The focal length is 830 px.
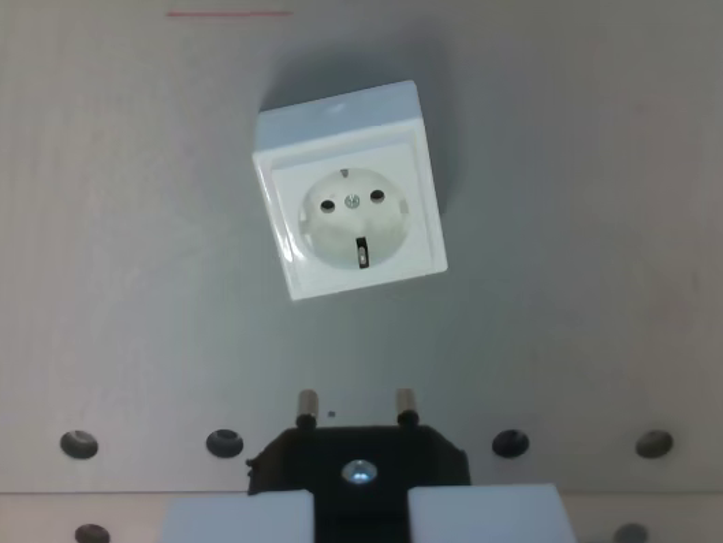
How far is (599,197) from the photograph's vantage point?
1.136 ft

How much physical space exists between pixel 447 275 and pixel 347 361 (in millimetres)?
62

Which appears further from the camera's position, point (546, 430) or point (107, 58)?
point (546, 430)

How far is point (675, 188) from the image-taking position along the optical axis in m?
0.345

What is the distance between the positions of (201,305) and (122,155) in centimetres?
7.4

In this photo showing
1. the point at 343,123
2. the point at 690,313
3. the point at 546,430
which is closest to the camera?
the point at 343,123

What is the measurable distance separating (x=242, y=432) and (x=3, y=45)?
0.651 feet

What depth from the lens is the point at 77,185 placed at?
0.341m

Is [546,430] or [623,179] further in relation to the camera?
[546,430]

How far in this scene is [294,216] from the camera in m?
0.297

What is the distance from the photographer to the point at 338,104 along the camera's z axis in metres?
0.315

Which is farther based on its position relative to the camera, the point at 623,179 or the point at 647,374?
the point at 647,374

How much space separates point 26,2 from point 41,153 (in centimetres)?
5.9

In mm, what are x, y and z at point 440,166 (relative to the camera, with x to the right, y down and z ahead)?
(32, -43, 339)

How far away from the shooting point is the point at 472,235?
0.353 metres

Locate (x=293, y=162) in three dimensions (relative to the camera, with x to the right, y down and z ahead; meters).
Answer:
(-0.024, -0.038, 0.289)

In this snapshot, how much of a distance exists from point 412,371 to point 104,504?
172 mm

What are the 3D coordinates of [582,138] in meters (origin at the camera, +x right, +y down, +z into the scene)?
(0.088, -0.052, 0.335)

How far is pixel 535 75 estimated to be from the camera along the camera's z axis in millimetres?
323

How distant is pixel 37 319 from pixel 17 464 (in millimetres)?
86

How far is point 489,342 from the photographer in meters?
0.376

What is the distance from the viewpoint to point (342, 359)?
1.244ft

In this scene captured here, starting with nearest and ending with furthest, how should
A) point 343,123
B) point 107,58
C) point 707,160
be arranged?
point 343,123 → point 107,58 → point 707,160
